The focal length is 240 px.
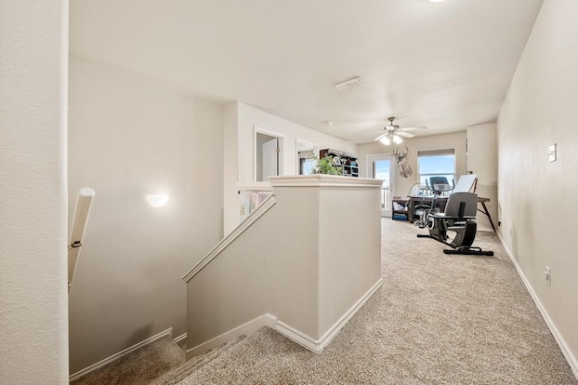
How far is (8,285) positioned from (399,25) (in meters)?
2.85

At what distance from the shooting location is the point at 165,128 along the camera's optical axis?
3514 millimetres

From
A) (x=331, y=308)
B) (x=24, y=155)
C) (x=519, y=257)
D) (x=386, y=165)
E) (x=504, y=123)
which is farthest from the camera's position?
(x=386, y=165)

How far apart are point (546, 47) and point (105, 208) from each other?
455cm

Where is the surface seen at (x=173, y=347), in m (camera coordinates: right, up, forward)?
(-1.60, -2.14, 3.36)

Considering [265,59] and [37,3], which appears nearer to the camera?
[37,3]

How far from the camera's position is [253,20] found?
2.13 m

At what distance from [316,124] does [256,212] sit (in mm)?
4079

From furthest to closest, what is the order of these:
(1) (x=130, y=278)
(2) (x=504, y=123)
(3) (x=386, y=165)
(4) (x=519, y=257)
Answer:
(3) (x=386, y=165), (2) (x=504, y=123), (1) (x=130, y=278), (4) (x=519, y=257)

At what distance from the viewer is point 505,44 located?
2426mm

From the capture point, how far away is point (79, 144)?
279cm

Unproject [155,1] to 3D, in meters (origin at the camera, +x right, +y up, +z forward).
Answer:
(-1.05, 1.50, 1.92)

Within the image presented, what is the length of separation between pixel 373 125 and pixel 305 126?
5.14ft

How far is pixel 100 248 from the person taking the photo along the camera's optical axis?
2.96 meters

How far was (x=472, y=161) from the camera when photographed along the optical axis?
560 cm

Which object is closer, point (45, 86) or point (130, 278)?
point (45, 86)

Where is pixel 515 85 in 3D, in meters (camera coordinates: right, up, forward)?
(2.79, 1.32, 2.99)

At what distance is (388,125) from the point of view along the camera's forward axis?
17.9ft

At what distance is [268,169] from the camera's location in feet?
17.4

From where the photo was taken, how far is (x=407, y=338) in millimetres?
1595

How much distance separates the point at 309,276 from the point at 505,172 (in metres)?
4.13

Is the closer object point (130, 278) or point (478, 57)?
point (478, 57)

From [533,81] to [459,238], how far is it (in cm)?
227
